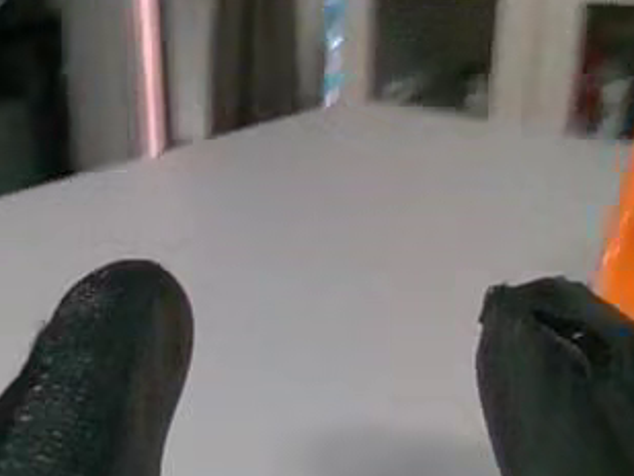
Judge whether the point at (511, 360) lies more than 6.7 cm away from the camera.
Yep.
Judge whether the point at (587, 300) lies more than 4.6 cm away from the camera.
Yep.
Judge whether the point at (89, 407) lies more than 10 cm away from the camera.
Nope.
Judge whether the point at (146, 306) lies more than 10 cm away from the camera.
Nope.
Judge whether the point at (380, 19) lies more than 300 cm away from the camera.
Nope.
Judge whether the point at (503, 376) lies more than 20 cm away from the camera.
Nope.
